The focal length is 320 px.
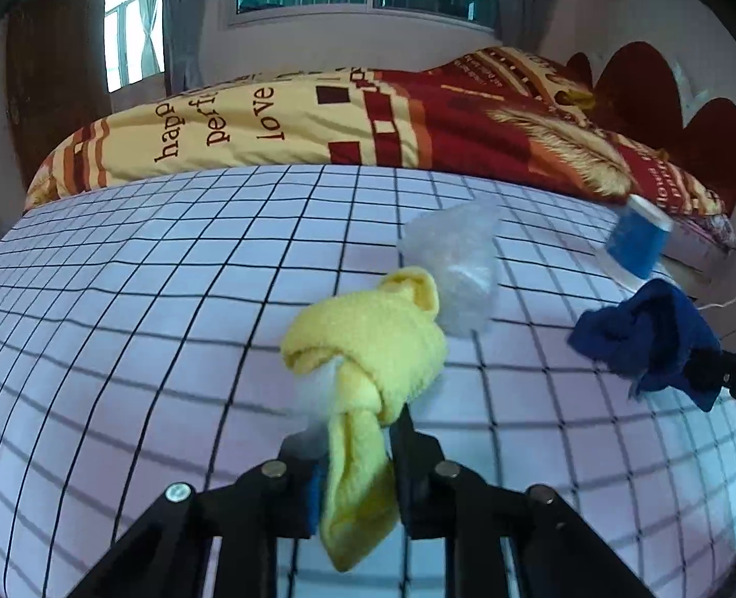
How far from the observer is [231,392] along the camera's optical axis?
0.152 meters

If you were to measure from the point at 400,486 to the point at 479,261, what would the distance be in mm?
141

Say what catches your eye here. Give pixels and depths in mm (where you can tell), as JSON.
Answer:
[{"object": "knotted yellow cloth", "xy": [368, 348], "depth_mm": 101}, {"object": "grid-patterned table", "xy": [135, 297], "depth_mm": 200}, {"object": "crumpled clear plastic bag", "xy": [453, 266]}]

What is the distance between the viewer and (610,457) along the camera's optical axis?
126 mm

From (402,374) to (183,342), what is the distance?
0.479 ft

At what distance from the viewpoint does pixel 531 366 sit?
17.6 centimetres

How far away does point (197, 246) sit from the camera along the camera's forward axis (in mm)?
251

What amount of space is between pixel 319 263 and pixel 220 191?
20.0cm

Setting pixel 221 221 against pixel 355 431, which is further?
pixel 221 221

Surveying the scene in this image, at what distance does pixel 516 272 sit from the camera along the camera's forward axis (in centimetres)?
24.6

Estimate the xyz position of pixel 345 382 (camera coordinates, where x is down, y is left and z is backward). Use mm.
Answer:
(25, 7, -94)

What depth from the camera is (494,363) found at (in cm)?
17.7

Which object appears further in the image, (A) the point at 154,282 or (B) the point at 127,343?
(A) the point at 154,282

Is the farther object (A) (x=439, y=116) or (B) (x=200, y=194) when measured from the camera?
(A) (x=439, y=116)

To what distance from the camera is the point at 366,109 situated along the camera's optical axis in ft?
1.286

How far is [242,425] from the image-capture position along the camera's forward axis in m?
0.139

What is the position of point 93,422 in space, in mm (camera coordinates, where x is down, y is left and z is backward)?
(68, 162, -123)

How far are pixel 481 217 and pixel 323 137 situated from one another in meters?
0.319
